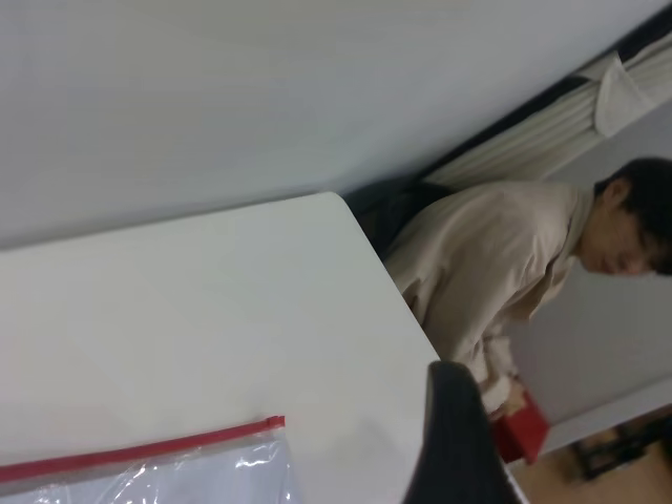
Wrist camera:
Input: Length of the straight line joining the spot at column 643, row 289 and the spot at column 579, row 332 in centimetres? Roughly is fine.
Output: 24
Input: For the log: distance between the spot at column 225, row 428 and the spot at column 256, row 410 in centimetres? Roughly is fine.
Output: 5
Input: how far away is the spot at column 219, row 341 from the spot at column 107, row 412
Answer in centimetres. Roughly is fine.
Output: 15
Input: Is the spot at column 579, row 332 at less than 400 cm from the camera? Write 1 for yes and 0 for no.
Output: 1
Input: Is the spot at column 256, row 410 more than 100 cm from where the picture was taken? Write 1 for yes and 0 for no.
Output: 0
Input: Work out how far the spot at column 107, row 412 is from the camera's viewpoint. Answer in centimetres. Roughly is fine.
Output: 46
